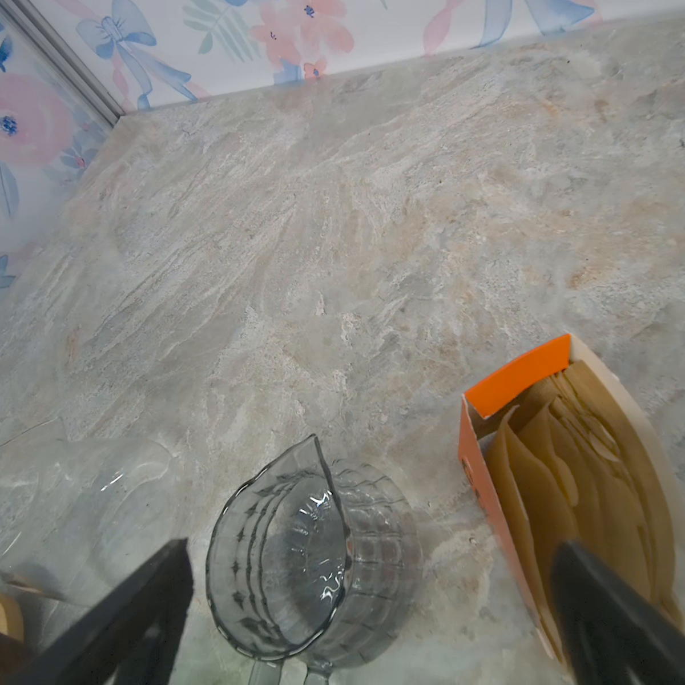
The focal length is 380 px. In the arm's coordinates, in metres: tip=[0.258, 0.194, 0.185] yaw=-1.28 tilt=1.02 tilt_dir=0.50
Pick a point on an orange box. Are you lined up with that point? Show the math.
Orange box: pixel (487, 398)
Spot straight below the gripper: (455, 568)
Gap right in the image: about 0.034 m
Gap up in the image: about 0.058 m
Image right, in the arm's axes = (cos(yaw), sin(yaw)) = (cos(-1.28), sin(-1.28)) = (0.287, -0.958)
Image up, in the arm's axes = (-sin(yaw), cos(yaw)) = (0.958, 0.287)
Move = gap right * image right + gap up * image up = 0.034 * (0.287, -0.958) + 0.058 * (0.958, 0.287) = (0.065, -0.016) m
New position = tip + move = (0.258, 0.194) + (0.065, -0.016) = (0.323, 0.178) m
Length of the move = sqrt(0.065^2 + (-0.016)^2) = 0.067 m
Lined up (within 0.02 m)? 0.067 >= 0.02, so no
